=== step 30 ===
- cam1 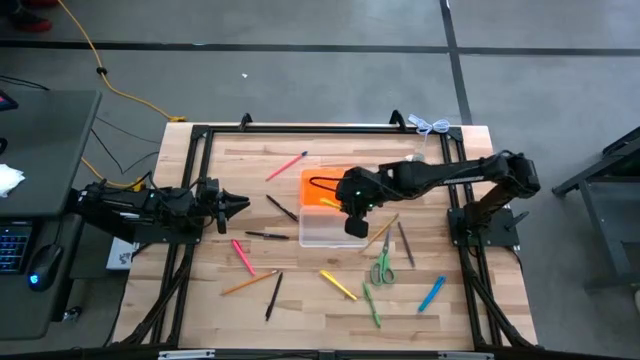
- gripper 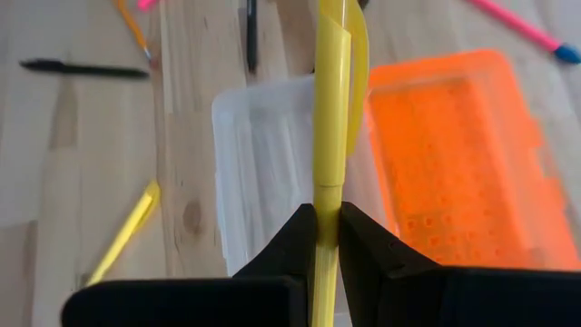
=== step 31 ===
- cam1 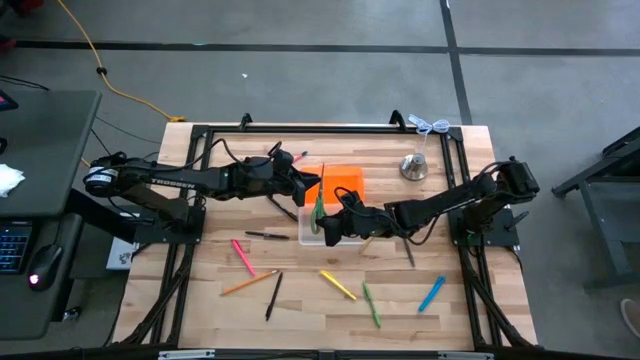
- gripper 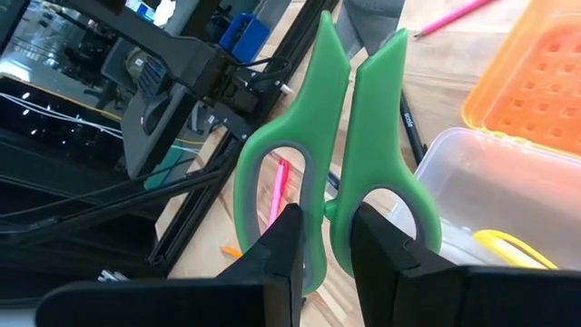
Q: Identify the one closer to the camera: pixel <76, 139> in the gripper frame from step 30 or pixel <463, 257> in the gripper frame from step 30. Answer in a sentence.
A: Of pixel <76, 139> in the gripper frame from step 30 and pixel <463, 257> in the gripper frame from step 30, the lower depth value goes to pixel <463, 257> in the gripper frame from step 30.
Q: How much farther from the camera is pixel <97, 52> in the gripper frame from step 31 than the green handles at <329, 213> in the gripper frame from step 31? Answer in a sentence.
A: From the camera, pixel <97, 52> in the gripper frame from step 31 is more distant than the green handles at <329, 213> in the gripper frame from step 31 by 279.5 centimetres.
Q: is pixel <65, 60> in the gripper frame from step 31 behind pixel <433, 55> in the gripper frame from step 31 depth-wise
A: Yes.
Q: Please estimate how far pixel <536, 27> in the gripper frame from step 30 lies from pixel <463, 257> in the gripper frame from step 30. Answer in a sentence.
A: Taking depth into account, pixel <536, 27> in the gripper frame from step 30 and pixel <463, 257> in the gripper frame from step 30 are 24.7 centimetres apart.
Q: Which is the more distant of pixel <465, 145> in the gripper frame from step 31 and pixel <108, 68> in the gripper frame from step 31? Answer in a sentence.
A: Of pixel <465, 145> in the gripper frame from step 31 and pixel <108, 68> in the gripper frame from step 31, the one sitting further away is pixel <108, 68> in the gripper frame from step 31.
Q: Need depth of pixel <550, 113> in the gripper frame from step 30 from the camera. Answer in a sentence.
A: The estimated depth of pixel <550, 113> in the gripper frame from step 30 from the camera is 27.8 centimetres.
